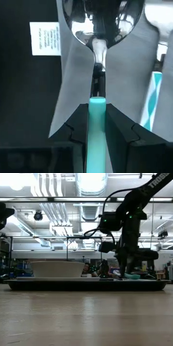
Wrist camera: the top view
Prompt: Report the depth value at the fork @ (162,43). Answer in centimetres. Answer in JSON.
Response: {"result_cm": 10.9}

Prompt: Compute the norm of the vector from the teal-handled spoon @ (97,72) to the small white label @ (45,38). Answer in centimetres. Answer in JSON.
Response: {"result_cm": 5.4}

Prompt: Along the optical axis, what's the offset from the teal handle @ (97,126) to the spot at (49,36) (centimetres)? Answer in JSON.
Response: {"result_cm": 2.5}

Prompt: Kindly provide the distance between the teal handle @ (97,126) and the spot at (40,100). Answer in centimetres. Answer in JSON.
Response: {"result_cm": 6.7}

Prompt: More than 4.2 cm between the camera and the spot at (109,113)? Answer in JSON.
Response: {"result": true}

